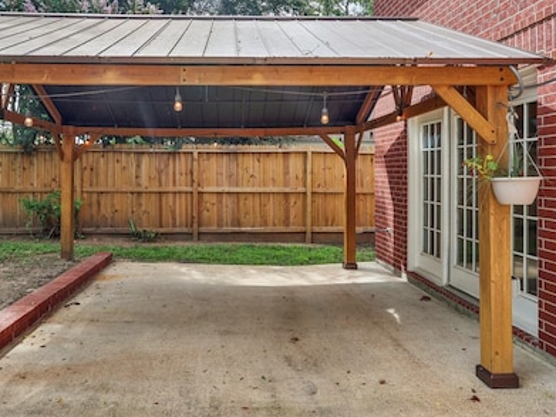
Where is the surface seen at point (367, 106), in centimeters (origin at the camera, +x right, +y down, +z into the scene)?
(126, -147, 666)

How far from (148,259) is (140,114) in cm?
260

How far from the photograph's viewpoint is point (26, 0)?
957 cm

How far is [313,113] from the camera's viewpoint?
7082mm

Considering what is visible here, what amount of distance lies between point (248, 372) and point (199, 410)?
26.1 inches

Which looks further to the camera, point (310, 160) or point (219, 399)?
point (310, 160)

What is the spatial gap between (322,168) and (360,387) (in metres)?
6.69

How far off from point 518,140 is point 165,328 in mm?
3609

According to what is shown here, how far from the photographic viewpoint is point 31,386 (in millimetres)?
3310

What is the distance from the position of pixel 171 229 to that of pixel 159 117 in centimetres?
325

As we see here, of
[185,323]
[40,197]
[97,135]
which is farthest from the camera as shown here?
[40,197]

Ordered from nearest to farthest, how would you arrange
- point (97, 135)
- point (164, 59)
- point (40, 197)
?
1. point (164, 59)
2. point (97, 135)
3. point (40, 197)

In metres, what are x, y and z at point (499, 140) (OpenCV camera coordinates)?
(1.55, -0.49, 3.36)

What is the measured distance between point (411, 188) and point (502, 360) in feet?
10.8

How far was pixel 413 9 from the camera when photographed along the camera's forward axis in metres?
6.34

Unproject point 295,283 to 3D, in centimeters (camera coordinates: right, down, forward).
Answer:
(22, 102, 652)

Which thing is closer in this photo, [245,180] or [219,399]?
[219,399]

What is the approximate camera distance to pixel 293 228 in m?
9.85

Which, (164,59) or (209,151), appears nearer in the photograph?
(164,59)

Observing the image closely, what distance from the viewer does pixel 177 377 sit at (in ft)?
11.6

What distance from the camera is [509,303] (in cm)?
346

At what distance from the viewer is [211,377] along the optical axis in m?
3.53

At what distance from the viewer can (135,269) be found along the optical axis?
7.17 metres
